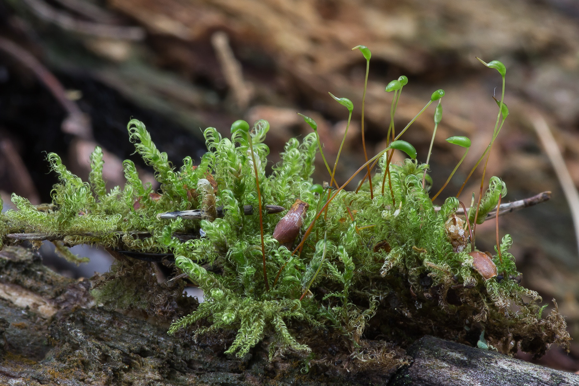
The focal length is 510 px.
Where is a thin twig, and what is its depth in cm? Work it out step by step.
Position in the image: (92, 234)
Edge pixels: (5, 236), (198, 236)
Size in pixels = 198 - 5 = 193 px
True size ≈ 1.7 cm
Distance from the camera = focal length * true size / size in pixels = 510 * 1.7 / 193 = 4.5 cm
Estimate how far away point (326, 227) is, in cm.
4.6
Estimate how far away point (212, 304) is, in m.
0.04
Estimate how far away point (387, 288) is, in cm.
4.5
